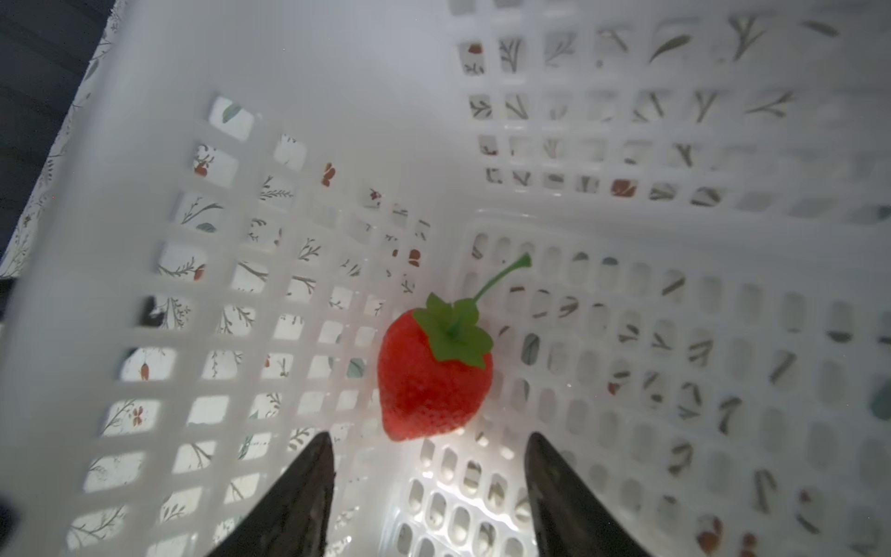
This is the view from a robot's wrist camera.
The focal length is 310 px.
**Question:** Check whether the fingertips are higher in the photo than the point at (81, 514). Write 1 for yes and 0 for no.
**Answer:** 1

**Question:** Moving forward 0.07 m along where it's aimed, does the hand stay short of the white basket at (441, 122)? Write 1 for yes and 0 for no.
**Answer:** 0

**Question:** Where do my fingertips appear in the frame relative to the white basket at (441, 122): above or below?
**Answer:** below

